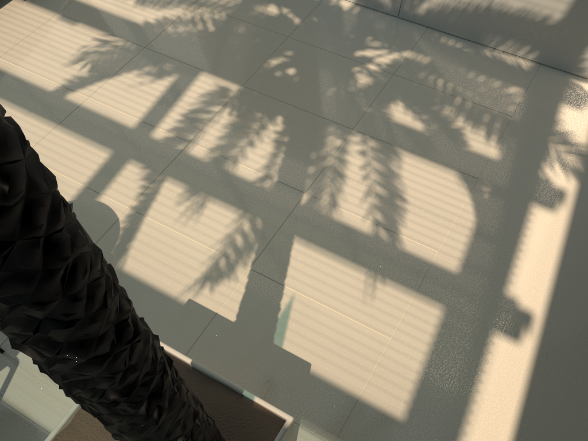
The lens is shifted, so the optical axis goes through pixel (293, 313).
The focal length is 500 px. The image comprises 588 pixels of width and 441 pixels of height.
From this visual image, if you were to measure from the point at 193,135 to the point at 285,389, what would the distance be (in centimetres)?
242

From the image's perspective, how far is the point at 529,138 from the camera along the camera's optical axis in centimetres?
423

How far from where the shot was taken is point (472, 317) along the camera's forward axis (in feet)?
11.3

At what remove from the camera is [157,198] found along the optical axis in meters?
3.98

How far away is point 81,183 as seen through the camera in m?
4.06

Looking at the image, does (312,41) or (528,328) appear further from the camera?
(312,41)

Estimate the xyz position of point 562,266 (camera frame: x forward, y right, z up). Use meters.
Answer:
(3.63, 1.95, 0.34)

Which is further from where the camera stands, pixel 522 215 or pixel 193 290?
pixel 522 215

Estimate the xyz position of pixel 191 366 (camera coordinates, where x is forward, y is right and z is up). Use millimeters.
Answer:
(2653, -543, -281)

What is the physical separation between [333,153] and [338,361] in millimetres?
1868

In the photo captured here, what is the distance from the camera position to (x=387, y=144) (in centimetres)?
422

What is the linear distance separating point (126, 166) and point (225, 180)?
0.84 metres

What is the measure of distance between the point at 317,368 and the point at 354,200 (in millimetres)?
1455

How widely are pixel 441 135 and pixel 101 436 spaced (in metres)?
3.55

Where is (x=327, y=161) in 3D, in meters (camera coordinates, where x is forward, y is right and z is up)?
(4.14, 0.27, 1.26)

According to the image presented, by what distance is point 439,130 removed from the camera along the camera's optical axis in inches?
169

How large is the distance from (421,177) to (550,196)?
39.6 inches

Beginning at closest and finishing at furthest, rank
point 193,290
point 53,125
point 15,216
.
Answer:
point 15,216
point 193,290
point 53,125

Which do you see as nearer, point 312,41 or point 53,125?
point 53,125

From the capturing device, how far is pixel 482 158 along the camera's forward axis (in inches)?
163

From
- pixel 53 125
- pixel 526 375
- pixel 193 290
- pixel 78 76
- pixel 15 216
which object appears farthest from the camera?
pixel 78 76

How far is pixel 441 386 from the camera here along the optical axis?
322cm

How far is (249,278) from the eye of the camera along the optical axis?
3.62 meters
